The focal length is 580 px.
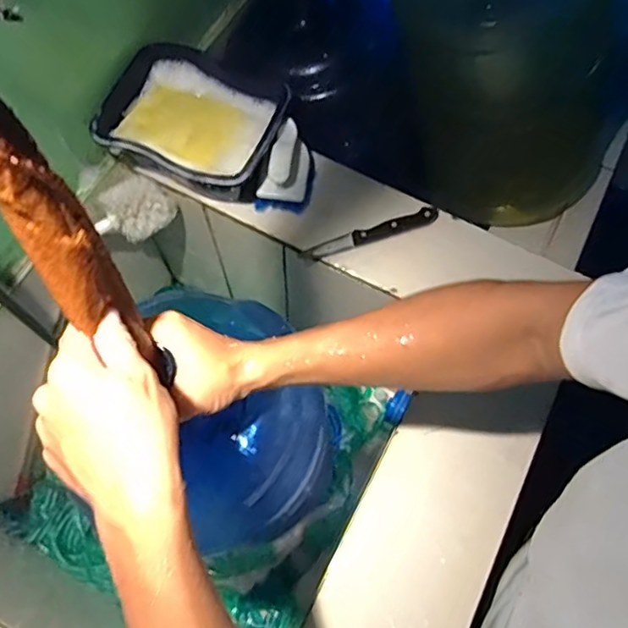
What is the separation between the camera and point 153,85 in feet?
2.384

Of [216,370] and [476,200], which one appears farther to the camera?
[476,200]

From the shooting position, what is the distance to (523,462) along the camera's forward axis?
0.615 metres

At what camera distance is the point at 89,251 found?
1.096ft

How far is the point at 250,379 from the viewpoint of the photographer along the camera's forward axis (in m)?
0.449

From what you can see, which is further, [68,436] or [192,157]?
[192,157]

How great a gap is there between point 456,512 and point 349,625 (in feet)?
0.504

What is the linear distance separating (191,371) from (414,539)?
1.025 ft

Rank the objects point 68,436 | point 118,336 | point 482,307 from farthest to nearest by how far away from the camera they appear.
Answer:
point 482,307
point 118,336
point 68,436

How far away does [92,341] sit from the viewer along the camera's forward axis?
1.177ft

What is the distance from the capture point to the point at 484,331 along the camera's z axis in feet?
1.374

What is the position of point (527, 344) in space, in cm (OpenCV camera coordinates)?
(15.3, 2.2, 41.2)

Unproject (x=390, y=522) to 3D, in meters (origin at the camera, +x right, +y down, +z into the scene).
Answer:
(0.079, 0.214, 0.591)

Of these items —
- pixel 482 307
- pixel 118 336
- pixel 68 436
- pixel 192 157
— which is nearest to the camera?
pixel 68 436

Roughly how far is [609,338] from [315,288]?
0.502 metres

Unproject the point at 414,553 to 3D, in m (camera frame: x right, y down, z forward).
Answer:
(0.101, 0.242, 0.581)

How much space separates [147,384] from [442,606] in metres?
0.398

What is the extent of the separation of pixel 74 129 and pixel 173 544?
55.3 centimetres

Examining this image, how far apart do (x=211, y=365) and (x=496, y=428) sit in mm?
351

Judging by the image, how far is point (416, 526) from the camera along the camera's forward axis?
0.590m

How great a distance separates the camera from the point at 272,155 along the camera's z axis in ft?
2.205

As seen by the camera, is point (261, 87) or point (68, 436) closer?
point (68, 436)

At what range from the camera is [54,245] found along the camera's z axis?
1.026 feet
